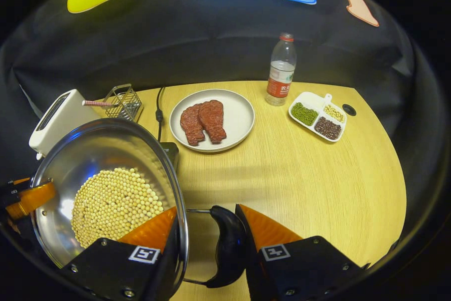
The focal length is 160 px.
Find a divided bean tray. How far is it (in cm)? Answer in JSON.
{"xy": [311, 100], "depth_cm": 37.8}
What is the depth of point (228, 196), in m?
0.281
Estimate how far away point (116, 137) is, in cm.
17.5
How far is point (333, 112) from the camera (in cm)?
34.1
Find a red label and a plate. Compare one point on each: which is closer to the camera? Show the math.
Red label: at (277, 90), depth ≈ 35.8 cm
Plate: at (237, 107), depth ≈ 40.9 cm
Comparison: 35.8 < 40.9
Answer: red label
